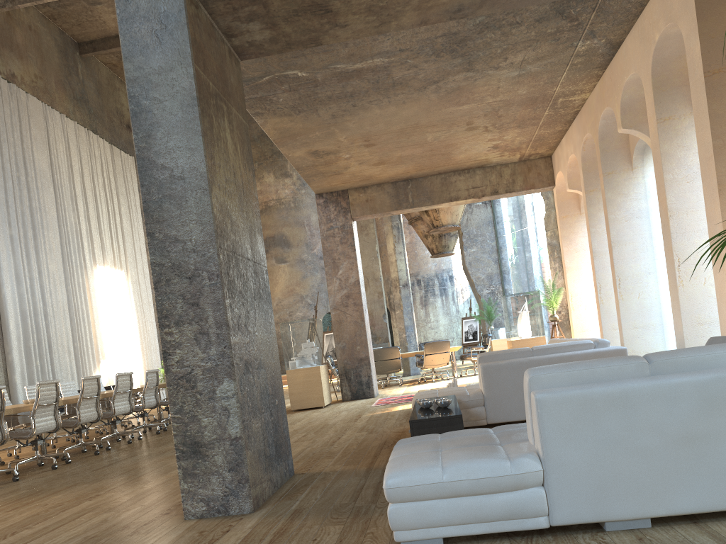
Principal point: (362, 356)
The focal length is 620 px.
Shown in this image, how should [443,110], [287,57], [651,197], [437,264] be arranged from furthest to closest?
1. [651,197]
2. [437,264]
3. [443,110]
4. [287,57]

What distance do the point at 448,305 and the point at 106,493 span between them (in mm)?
20538

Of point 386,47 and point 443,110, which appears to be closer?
point 386,47

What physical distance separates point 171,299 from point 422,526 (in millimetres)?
2108

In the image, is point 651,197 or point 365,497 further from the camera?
point 651,197

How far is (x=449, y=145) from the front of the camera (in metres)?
9.60

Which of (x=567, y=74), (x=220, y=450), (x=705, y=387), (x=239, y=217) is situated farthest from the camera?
(x=567, y=74)

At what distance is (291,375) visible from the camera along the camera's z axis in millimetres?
10659

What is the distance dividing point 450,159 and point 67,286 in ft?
38.1

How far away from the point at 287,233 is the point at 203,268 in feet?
72.2

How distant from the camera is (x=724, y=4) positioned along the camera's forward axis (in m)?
5.03

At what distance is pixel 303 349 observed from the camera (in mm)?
24946

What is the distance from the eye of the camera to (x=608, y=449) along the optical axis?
2.61 m

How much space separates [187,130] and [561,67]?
522cm

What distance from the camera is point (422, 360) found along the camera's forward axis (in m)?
14.0

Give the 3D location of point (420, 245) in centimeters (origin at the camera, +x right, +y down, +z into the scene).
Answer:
(228, -437, 2457)

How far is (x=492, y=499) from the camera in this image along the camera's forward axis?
267 cm

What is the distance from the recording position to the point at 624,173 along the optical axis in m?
8.11

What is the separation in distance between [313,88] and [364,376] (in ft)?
18.6

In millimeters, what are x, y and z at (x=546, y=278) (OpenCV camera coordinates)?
(8752, -3688, 29641)

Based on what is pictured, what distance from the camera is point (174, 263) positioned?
3.81 metres

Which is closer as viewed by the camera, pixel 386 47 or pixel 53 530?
pixel 53 530

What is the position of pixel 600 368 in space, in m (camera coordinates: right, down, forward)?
(1.04, 0.05, 2.73)
